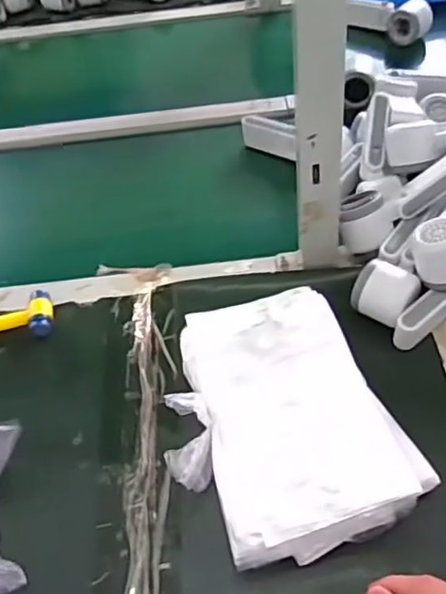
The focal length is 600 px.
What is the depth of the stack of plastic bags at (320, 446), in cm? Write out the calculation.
Opposite edges: (197, 312), (344, 544)
Physical size ≈ 24.7 cm
Size in the image = √((344 − 197)² + (544 − 312)²) = 275 px
Distance from the camera = focal length × physical size / size in the image = 600 × 24.7 / 275 = 53.9 cm
